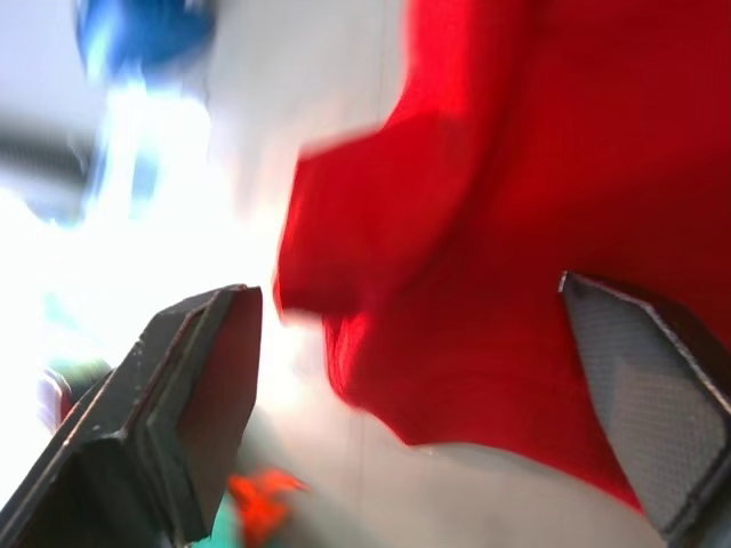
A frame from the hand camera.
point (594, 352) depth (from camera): 8.3 centimeters
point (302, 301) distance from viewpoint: 10.4 centimeters
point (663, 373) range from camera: 6.5 centimeters
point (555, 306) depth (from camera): 9.4 centimeters
